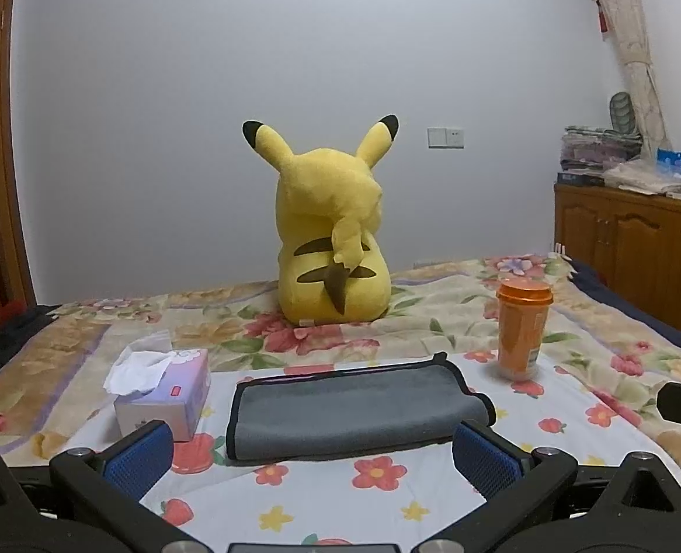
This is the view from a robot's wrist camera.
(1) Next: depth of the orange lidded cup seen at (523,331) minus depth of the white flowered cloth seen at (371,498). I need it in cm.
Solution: 18.8
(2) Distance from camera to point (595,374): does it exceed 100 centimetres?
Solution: no
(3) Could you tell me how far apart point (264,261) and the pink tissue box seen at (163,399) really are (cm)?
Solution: 142.6
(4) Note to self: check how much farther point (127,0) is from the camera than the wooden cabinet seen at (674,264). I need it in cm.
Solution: 27.9
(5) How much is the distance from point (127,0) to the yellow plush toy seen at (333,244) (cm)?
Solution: 163.8
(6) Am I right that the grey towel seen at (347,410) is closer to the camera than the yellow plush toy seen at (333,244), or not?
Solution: yes
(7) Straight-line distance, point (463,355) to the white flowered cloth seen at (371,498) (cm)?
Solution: 35.3
